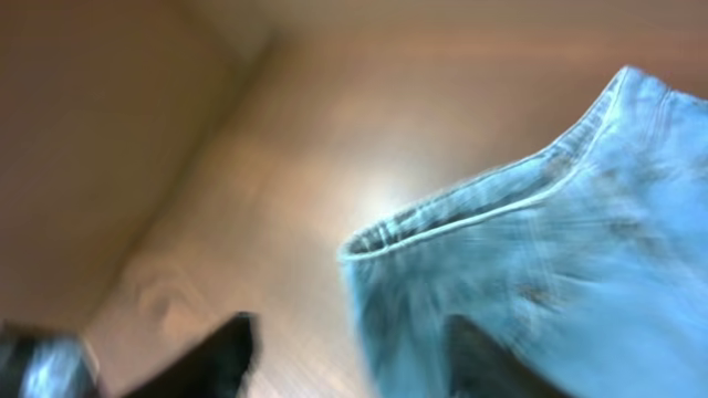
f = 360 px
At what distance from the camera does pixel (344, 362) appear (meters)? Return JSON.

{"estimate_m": 0.432}

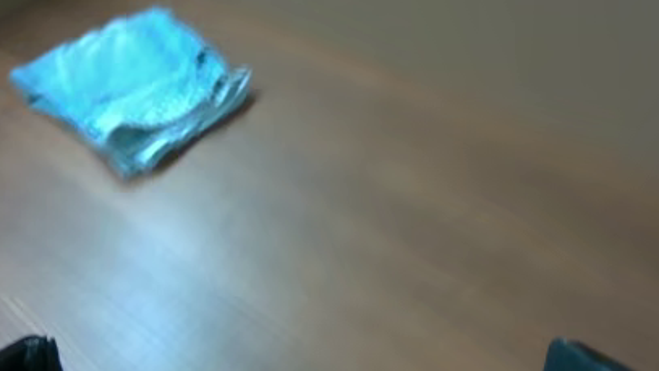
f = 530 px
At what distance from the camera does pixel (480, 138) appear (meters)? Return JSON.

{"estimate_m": 0.646}

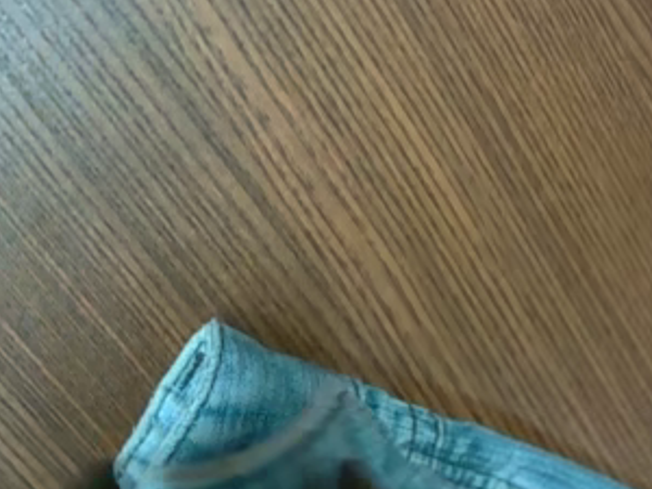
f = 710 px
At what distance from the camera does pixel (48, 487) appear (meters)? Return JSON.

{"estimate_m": 0.155}

